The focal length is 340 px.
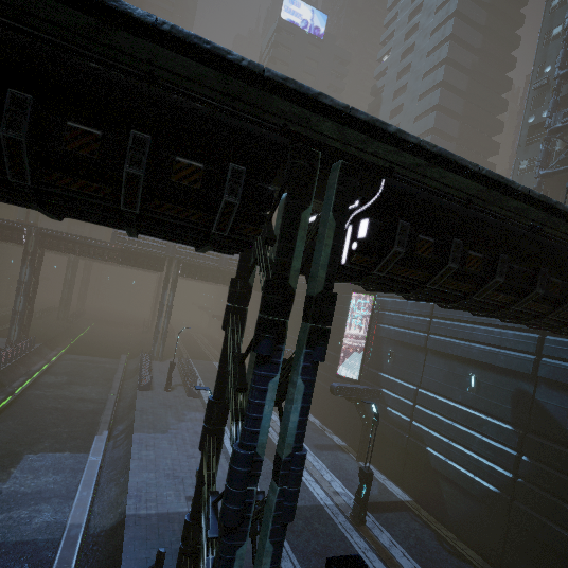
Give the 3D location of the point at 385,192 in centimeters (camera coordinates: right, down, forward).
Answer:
(172, -154, 592)

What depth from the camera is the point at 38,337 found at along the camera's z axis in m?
38.6

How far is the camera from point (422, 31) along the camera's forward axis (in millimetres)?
50692

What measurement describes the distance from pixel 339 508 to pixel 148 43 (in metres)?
18.7

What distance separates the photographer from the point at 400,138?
527cm

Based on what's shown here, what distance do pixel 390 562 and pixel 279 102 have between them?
16378 millimetres

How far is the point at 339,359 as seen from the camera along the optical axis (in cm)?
2728

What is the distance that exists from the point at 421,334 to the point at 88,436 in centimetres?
2130

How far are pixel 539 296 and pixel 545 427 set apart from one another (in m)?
8.76

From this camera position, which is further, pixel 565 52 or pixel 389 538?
pixel 565 52

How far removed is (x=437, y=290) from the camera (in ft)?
24.9

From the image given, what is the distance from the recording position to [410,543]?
14397 mm

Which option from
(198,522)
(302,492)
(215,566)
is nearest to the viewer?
(215,566)

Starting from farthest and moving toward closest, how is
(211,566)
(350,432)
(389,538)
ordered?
(350,432), (389,538), (211,566)

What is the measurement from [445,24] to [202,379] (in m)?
53.6

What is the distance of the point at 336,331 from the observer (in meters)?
29.0

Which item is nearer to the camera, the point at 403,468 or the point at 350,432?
the point at 403,468

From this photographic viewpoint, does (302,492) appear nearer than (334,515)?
No

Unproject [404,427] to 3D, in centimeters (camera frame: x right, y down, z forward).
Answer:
(711, 855, 1971)

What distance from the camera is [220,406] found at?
7542mm

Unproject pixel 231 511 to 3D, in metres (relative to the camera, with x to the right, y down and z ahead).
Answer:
(-0.90, 3.90, 5.56)

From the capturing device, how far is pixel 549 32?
33007mm

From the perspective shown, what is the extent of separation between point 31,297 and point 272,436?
29.3 m
